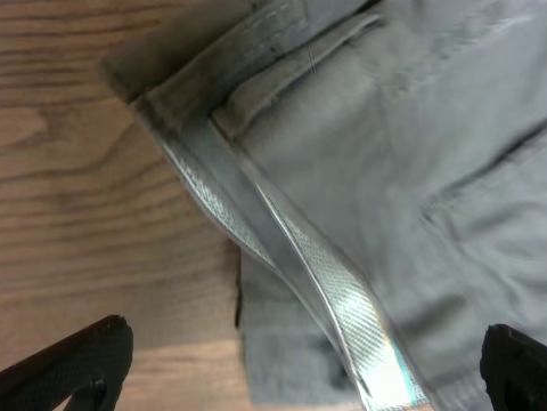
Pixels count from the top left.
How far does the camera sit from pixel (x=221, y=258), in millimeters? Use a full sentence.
Pixel (x=221, y=258) is at a depth of 178 mm.
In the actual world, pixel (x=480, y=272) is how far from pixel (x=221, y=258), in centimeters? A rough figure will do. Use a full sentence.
The segment joining pixel (x=480, y=272) and pixel (x=221, y=258) has a length of 13 cm.
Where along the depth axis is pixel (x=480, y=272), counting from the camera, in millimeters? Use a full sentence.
The estimated depth of pixel (x=480, y=272) from the camera is 186 mm.
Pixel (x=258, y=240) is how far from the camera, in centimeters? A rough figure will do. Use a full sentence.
The camera sees pixel (x=258, y=240) at a depth of 16 cm.
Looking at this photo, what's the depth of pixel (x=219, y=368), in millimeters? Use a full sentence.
From the viewpoint of this photo, pixel (x=219, y=368) is 205 mm away.
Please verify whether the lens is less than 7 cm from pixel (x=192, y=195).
No.
